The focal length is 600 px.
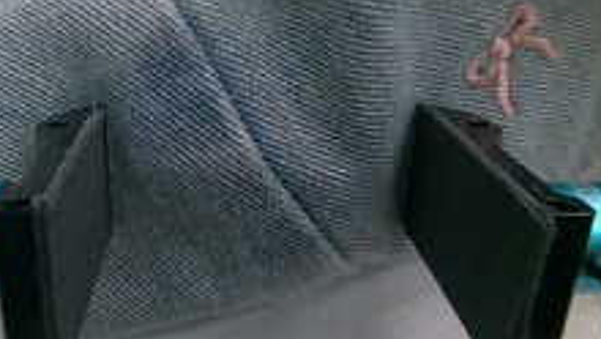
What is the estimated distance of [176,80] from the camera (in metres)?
0.086

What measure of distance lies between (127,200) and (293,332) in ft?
0.152

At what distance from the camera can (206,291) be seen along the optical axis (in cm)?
11.0

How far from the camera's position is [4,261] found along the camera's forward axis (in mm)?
65

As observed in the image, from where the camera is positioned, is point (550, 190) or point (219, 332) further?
point (219, 332)

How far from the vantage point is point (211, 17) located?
0.086 m

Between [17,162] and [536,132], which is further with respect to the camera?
[536,132]

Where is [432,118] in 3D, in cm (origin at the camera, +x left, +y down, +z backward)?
(-2.0, -0.8, -9.5)

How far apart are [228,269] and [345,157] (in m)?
0.030

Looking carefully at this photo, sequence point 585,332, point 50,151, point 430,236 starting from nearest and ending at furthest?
point 50,151, point 430,236, point 585,332

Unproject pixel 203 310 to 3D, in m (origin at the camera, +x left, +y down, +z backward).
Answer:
(0.019, 0.026, -0.111)

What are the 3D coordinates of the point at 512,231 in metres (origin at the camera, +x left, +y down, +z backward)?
(-0.025, 0.007, -0.078)

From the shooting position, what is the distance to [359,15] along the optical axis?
0.103 metres

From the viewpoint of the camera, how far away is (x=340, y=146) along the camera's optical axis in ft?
0.329

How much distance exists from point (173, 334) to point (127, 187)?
1.45 inches

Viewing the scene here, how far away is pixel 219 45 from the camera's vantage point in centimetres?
8.6

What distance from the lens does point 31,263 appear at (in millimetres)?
65

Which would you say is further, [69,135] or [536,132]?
[536,132]

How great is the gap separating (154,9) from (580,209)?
0.061m

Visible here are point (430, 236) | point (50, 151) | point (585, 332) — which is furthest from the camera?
point (585, 332)

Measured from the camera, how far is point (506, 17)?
0.101m

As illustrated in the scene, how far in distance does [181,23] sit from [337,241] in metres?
0.046
